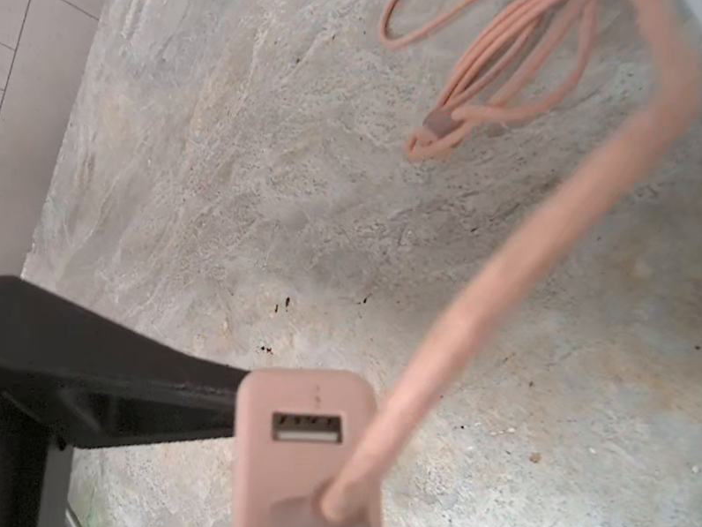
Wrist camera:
Of the point at 129,513 and the point at 292,406, which has the smaller depth? -> The point at 292,406 is closest.
Estimate the distance between the camera and the point at 212,141. Measure in cm. -> Depth: 38.9 cm.
I'd like the distance from the camera to the point at 584,430. Measure in cm. -> Approximately 22.1 cm.
